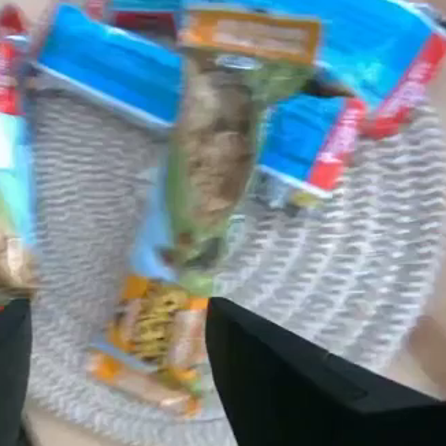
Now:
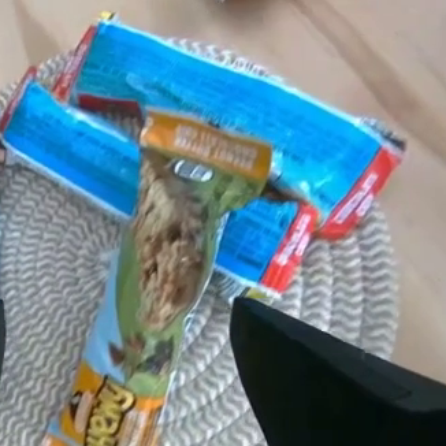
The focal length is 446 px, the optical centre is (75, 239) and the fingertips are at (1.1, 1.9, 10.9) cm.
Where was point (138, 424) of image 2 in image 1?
[187, 324]
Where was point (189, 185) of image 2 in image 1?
[234, 74]
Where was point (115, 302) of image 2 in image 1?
[160, 205]
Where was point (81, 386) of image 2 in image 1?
[126, 295]
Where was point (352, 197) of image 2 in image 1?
[401, 89]
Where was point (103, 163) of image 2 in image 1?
[142, 73]
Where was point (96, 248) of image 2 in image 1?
[135, 167]
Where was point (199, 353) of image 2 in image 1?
[242, 261]
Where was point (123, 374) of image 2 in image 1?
[173, 272]
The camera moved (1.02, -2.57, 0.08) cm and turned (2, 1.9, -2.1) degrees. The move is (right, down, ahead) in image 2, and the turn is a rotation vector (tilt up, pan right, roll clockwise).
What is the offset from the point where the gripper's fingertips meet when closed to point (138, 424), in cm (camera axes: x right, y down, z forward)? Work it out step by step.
Match in image 1: (187, 324)
Lens distortion: small
With the camera's turn undone = (187, 324) rotated by (-2, -1.9, 2.1) degrees = (169, 343)
Parallax in y = 343 - 424 = -81 px
Pixels from centre = 343 - 239 = 104 px
Depth = (focal length × move down - pixels from centre × move ahead) / parallax = (446 × (-2.57) - 104 × 0.08) / (-81) = (-1146.22 - 8.32) / (-81) = -1154.54 / (-81) = 14.3 cm
Right of the camera = (x - centre x) × depth / focal length = (138 - 75) × 14.3 / 446 = 2.0 cm
Down from the camera = (y - centre y) × depth / focal length = (424 - 239) × 14.3 / 446 = 5.9 cm
From the fingertips = (right, down, depth) - fingertips = (2.0, 5.9, 14.3) - (1.1, 1.9, 10.9) = (0.9, 4.0, 3.4) cm
Is that point where the fingertips would close? no
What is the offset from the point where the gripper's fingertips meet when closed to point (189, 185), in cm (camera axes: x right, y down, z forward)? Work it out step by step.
Match in image 1: (234, 74)
Lens distortion: small
With the camera's turn undone = (234, 74) rotated by (-2, -1.9, 2.1) degrees = (221, 99)
Parallax in y = 99 - 185 = -86 px
Pixels from centre = 99 - 239 = -140 px
Depth = (focal length × move down - pixels from centre × move ahead) / parallax = (446 × (-2.57) - (-140) × 0.08) / (-86) = (-1146.22 - (-11.2)) / (-86) = -1135.02 / (-86) = 13.2 cm
Right of the camera = (x - centre x) × depth / focal length = (189 - 75) × 13.2 / 446 = 3.4 cm
Down from the camera = (y - centre y) × depth / focal length = (185 - 239) × 13.2 / 446 = -1.6 cm
From the fingertips = (right, down, depth) - fingertips = (3.4, -1.6, 13.2) - (1.1, 1.9, 10.9) = (2.3, -3.5, 2.3) cm
Is that point where the fingertips would close? no
